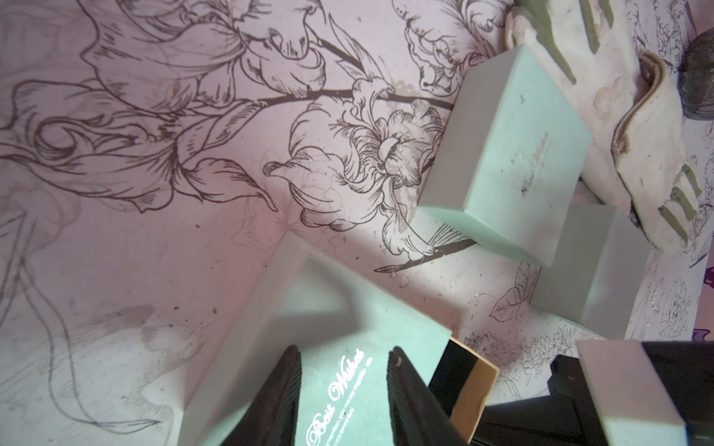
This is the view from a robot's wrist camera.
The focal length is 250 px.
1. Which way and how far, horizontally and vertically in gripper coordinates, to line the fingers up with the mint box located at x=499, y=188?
You'd move 84 mm right and 41 mm up.
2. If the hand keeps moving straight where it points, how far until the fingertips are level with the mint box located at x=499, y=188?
I'd say 65 mm.
